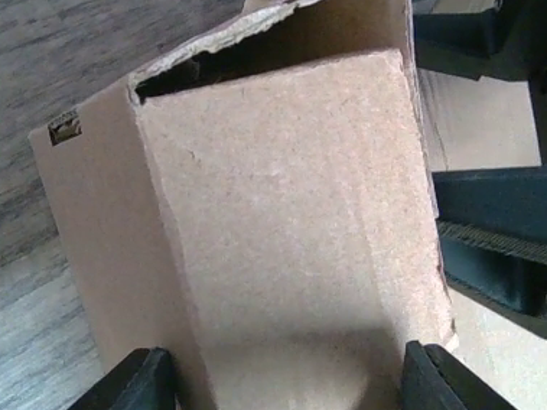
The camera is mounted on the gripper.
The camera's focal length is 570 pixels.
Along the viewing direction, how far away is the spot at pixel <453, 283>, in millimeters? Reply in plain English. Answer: The depth of the spot at pixel <453, 283> is 139mm.
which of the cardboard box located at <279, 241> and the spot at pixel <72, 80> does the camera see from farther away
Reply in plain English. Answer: Comparing how far the cardboard box located at <279, 241> and the spot at pixel <72, 80> are from the camera, the farther is the spot at pixel <72, 80>.
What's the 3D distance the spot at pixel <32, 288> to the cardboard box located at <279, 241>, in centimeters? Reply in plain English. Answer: Straight-line distance, the spot at pixel <32, 288> to the cardboard box located at <279, 241>: 9.3cm.
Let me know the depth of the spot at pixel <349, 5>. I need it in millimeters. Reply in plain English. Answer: The spot at pixel <349, 5> is at a depth of 108mm.
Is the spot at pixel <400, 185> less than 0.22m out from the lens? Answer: yep
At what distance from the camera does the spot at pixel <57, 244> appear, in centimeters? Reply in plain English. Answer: The distance from the camera to the spot at pixel <57, 244> is 15.2cm.
